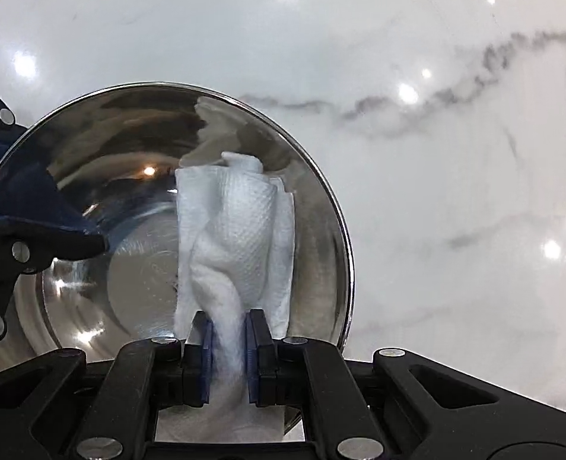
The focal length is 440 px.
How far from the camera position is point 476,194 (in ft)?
0.941

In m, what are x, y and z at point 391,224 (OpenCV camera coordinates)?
(0.069, -0.003, 0.275)

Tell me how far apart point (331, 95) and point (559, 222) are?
7.91 inches

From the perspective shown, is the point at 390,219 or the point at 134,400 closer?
the point at 134,400

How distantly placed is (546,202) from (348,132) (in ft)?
0.546

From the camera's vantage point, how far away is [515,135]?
0.298 metres

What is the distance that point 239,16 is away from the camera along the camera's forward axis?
10.92 inches

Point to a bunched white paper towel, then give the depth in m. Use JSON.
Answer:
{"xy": [234, 224], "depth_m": 0.140}

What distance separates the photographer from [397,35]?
11.53 inches

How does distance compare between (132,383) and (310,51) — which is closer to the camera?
(132,383)

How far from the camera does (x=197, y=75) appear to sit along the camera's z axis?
26.8 centimetres

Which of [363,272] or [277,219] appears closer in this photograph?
[277,219]

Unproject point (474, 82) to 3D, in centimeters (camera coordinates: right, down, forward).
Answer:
(14.5, -10.8, 29.8)

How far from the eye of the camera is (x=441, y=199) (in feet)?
0.927

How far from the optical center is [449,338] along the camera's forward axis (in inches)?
10.75

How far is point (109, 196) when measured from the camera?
185mm

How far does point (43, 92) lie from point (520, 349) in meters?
0.375

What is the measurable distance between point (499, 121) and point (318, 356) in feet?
0.907
